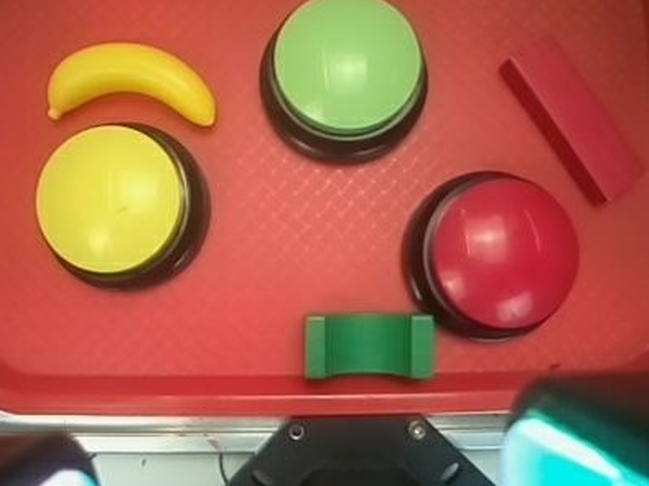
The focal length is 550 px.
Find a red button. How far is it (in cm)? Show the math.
Pixel: (499, 254)
Opposite edges: (494, 180), (511, 328)
Size in the image = √((511 - 494)² + (328 - 180)²) = 149 px
Physical size ≈ 7.0 cm
Depth = focal length · physical size / size in the image = 550 · 7.0 / 149 = 25.8 cm
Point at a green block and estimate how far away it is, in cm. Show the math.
Pixel: (368, 345)
Opposite edges: (305, 346), (434, 346)
Size in the image = 434 - 305 = 129 px
Physical size ≈ 6.1 cm
Depth = focal length · physical size / size in the image = 550 · 6.1 / 129 = 26.0 cm
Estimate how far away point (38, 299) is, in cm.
27.9
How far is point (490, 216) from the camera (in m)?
0.254
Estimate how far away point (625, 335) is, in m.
0.289
